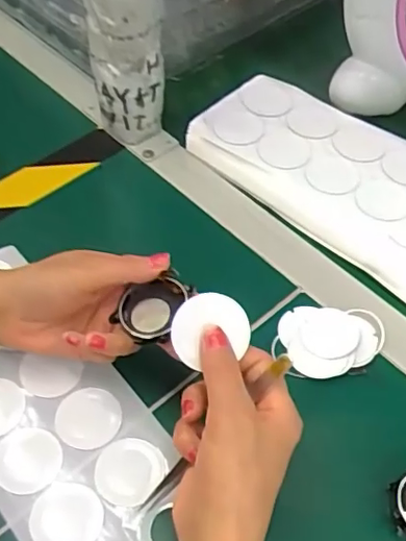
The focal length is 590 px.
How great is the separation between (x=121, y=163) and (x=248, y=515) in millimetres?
349

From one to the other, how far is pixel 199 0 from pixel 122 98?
0.552ft

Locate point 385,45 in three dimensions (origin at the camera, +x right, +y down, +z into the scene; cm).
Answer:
(16.0, -19.6, 53.9)

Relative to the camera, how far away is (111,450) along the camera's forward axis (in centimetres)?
37.1

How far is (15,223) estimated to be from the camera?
0.476m

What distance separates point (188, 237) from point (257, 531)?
0.878ft

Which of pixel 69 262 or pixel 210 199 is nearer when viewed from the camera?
pixel 69 262

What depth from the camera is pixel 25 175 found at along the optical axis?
1.658 feet

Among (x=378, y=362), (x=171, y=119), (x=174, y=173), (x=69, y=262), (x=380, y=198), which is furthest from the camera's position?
(x=171, y=119)

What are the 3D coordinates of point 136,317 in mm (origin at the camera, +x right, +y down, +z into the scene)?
(-42, 30, 372)

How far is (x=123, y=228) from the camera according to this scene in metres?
0.496

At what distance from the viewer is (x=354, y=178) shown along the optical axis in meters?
0.489

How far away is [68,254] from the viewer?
0.369 m

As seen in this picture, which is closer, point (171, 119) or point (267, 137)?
point (267, 137)

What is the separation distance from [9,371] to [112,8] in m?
0.270

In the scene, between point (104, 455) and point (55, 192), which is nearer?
point (104, 455)

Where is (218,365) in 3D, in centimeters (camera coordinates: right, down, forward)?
(0.8, 5.1, 31.4)

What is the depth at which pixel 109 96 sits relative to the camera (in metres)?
0.508

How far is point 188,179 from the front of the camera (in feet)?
1.717

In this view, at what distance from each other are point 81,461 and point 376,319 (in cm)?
23.2

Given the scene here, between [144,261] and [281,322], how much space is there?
0.412ft

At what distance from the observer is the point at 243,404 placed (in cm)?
30.2

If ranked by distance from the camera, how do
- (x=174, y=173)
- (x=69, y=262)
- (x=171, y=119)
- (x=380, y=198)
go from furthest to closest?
1. (x=171, y=119)
2. (x=174, y=173)
3. (x=380, y=198)
4. (x=69, y=262)
